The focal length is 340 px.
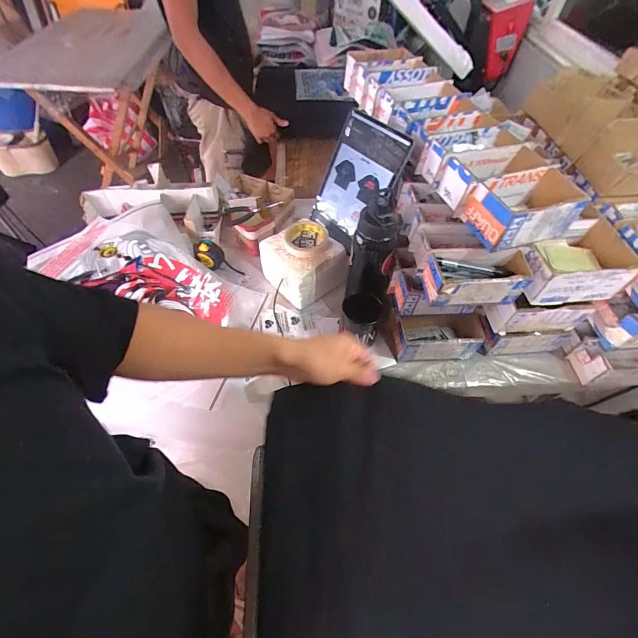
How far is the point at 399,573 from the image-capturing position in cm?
41.1

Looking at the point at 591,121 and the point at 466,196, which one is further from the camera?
the point at 591,121

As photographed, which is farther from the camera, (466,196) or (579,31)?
(579,31)

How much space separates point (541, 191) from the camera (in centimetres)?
60.9

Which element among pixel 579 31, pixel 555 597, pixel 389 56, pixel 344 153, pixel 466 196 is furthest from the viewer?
pixel 579 31

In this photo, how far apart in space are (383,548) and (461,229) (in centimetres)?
50.9

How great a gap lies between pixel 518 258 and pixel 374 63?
1.879 feet

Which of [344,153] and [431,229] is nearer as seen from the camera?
[431,229]

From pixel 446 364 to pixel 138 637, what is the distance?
62.3cm

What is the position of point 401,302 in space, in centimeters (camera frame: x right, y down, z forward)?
(15.5, -3.2, 64.9)

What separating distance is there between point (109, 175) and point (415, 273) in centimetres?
192.9

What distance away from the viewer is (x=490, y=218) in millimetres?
542

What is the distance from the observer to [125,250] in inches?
28.35

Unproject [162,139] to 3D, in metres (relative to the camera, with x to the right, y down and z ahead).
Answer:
(-1.077, -1.239, 2.375)

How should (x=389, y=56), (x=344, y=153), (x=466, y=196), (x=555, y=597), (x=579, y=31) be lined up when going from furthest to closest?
(x=579, y=31)
(x=389, y=56)
(x=344, y=153)
(x=466, y=196)
(x=555, y=597)

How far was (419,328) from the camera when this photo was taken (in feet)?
2.423

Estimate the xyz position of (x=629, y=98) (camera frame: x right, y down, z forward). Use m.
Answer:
(0.639, -0.453, 0.709)

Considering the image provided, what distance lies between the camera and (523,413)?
19.26 inches

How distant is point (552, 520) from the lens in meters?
0.386

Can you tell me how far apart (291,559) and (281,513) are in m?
0.054

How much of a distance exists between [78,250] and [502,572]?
0.891 metres

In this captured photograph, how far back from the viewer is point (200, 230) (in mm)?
840

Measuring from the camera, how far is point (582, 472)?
0.420 metres
